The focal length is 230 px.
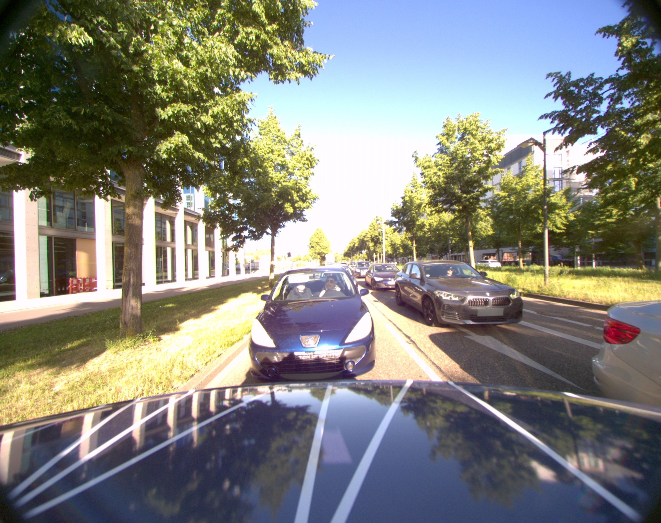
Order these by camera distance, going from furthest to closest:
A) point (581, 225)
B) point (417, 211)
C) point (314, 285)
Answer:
point (581, 225), point (417, 211), point (314, 285)

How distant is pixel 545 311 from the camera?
7.07 meters

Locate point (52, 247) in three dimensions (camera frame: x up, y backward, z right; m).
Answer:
(1.08, -14.94, -17.97)

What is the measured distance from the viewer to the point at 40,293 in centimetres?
1152

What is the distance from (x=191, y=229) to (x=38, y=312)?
23096 mm

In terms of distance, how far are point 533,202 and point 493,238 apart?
74.9ft

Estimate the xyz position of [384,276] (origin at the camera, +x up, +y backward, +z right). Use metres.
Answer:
(-0.62, -11.98, 2.70)

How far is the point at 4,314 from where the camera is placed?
837cm

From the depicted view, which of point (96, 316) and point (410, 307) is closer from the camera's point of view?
point (410, 307)

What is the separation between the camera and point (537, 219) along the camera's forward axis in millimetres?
22444

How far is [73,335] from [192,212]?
70.0 feet

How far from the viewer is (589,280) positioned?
42.4 feet

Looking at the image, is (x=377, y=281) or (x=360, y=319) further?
(x=377, y=281)

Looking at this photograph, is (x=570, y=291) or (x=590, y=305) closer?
(x=590, y=305)

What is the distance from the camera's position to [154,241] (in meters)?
18.8

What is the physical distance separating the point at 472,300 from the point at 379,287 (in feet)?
23.1

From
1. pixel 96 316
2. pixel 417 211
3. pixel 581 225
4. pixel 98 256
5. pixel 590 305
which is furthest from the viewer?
pixel 581 225

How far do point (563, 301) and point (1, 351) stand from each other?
578 inches

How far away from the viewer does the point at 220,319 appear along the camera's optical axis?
6.84m

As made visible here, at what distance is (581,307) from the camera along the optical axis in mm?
6857

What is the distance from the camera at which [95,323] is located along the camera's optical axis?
22.8ft

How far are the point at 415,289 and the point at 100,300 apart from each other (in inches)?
588

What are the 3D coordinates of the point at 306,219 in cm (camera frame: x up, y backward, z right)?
(328, -1714, -189)
